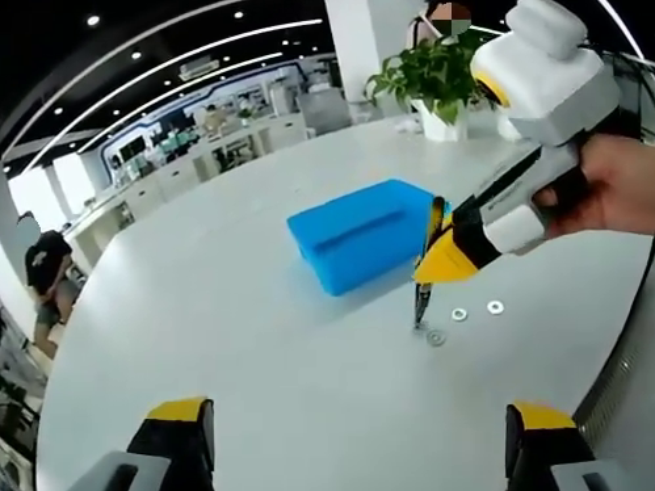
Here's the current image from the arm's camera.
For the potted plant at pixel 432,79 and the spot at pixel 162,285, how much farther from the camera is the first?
Approximately 0.157 metres.
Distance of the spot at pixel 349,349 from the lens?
Approximately 0.230 metres.
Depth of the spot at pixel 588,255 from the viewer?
Approximately 0.227 metres.
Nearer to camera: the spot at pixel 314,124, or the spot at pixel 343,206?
The spot at pixel 343,206.
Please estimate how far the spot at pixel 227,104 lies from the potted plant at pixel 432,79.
Approximately 5.108 metres.
